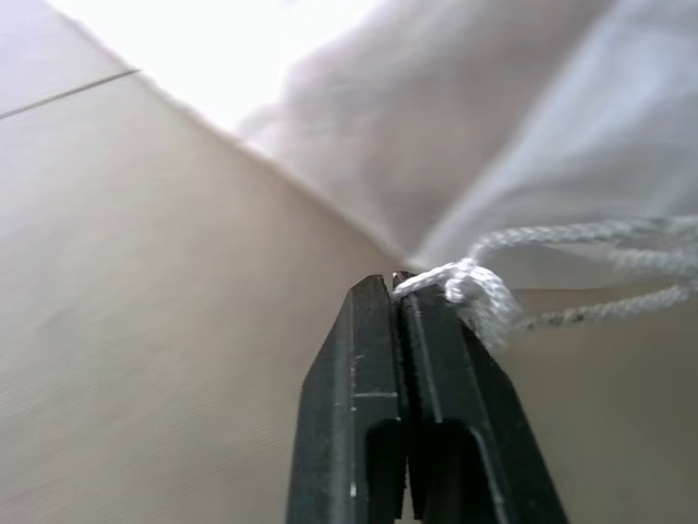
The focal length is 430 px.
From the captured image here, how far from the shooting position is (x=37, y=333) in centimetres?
11.8

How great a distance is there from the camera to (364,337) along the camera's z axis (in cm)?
6.8

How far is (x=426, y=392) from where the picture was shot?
61 millimetres

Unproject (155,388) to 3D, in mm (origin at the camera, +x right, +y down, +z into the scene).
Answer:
(-49, 32, 109)

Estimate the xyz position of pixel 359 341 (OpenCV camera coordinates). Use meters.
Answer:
(0.002, 0.012, 0.067)

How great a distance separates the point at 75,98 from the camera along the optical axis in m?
0.172

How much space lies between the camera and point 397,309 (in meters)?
0.079

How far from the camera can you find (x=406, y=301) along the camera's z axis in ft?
0.256

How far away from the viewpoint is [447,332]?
7.0cm

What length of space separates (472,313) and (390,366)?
0.091 ft

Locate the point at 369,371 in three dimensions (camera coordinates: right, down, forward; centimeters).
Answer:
(0.3, 1.5, 6.2)

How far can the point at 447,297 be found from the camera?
3.10 inches

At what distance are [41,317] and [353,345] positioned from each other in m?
0.103

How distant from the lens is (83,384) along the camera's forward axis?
110 millimetres

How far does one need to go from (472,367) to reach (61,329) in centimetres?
11.2
